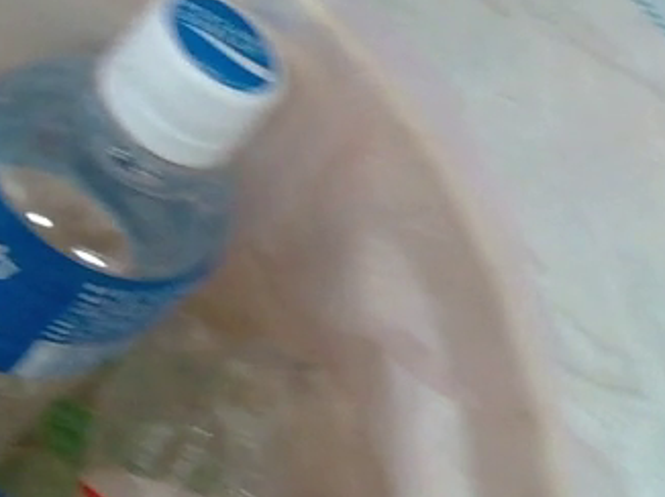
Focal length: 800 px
How far would the fingers have to move in a straight line to touch the blue-capped bottle?

Approx. 3.6 in

